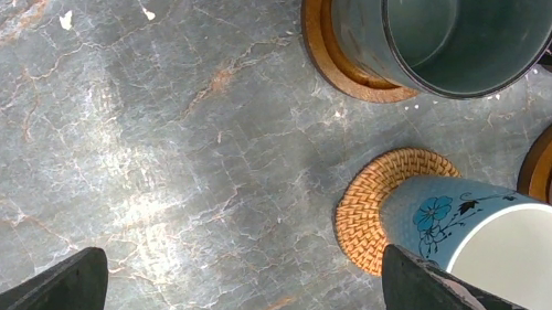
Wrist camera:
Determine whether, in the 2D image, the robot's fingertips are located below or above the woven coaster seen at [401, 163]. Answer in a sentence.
The robot's fingertips appear below the woven coaster seen at [401, 163] in the 2D image.

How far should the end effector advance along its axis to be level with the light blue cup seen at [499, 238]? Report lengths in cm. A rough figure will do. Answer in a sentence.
The remaining forward travel before the fingers are even with the light blue cup seen at [499, 238] is 7 centimetres.

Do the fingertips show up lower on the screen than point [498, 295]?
No.

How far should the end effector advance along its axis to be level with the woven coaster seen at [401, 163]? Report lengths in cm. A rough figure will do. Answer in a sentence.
The remaining forward travel before the fingers are even with the woven coaster seen at [401, 163] is 15 centimetres.

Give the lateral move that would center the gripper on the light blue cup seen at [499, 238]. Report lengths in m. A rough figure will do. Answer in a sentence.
Measured sideways from the fingers, the position of the light blue cup seen at [499, 238] is 0.15 metres to the right.

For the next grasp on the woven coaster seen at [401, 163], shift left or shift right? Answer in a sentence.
To bring the tool in line with the woven coaster seen at [401, 163], nudge it right.

